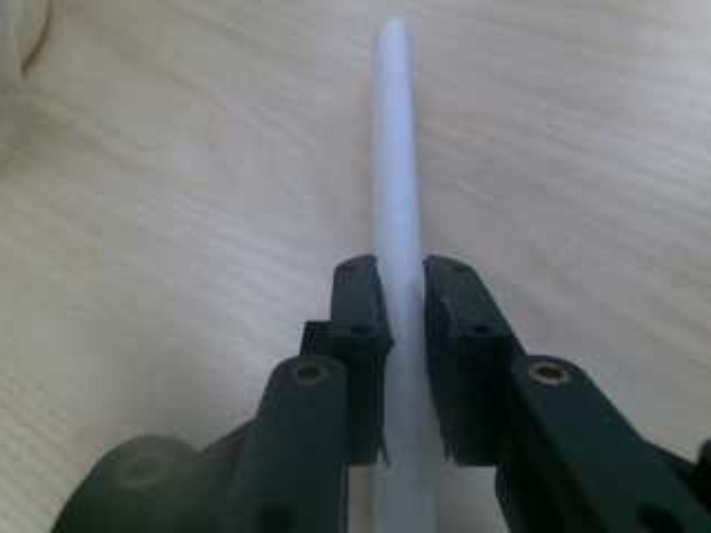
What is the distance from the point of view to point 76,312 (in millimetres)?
125

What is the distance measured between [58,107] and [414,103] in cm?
11.8

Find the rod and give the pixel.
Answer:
[394,167]

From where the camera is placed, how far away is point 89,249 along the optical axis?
13.4 cm

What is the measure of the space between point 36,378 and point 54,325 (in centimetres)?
1.4

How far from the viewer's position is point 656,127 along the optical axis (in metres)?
0.152

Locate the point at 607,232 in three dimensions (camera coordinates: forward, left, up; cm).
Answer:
(13.4, -7.1, 1.0)

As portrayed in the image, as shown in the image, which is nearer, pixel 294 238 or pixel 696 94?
pixel 294 238

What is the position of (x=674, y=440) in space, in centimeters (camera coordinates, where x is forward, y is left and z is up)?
(10.8, -7.2, -4.0)

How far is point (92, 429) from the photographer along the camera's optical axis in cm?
11.1

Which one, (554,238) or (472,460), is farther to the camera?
(554,238)

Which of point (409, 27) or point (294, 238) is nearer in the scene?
point (294, 238)

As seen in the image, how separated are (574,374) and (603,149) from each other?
10.6 centimetres

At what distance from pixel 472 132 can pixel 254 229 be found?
74mm

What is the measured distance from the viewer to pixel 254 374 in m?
0.117

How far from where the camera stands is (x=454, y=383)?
0.074 metres

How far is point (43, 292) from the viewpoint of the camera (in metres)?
0.128

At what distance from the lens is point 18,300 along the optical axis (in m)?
0.127
